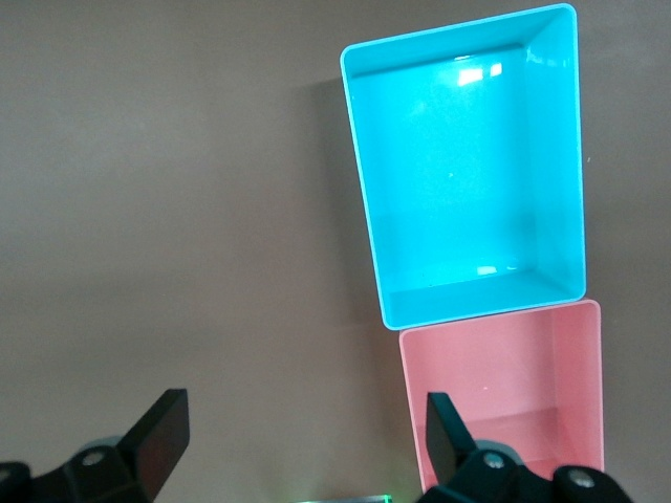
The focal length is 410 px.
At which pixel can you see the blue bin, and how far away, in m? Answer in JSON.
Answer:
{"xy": [461, 157], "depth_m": 0.531}

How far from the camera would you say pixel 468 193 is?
0.541 meters

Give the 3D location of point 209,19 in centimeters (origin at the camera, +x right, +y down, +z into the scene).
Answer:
(-16.0, -29.0, 49.8)

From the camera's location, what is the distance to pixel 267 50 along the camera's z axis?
1.657 ft

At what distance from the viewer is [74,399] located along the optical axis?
62.7 cm

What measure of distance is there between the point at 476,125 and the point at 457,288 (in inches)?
8.51

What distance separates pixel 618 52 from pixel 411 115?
26.3 centimetres

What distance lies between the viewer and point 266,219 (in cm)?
55.5

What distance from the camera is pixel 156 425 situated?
12.3 cm

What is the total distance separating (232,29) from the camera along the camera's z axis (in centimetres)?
50.0

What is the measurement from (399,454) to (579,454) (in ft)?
0.848

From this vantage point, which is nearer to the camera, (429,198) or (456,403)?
(429,198)

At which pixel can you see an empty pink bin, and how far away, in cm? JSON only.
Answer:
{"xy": [503, 378], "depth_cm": 60.5}

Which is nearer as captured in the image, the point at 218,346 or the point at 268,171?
the point at 268,171

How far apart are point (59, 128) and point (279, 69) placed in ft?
0.996

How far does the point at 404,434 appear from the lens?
63.0cm

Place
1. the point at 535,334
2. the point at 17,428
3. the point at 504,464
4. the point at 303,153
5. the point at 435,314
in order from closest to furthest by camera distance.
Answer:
the point at 504,464
the point at 435,314
the point at 303,153
the point at 535,334
the point at 17,428

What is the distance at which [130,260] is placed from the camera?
0.572m

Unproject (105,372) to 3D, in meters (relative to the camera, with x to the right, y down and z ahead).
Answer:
(-0.355, 0.182, 0.614)
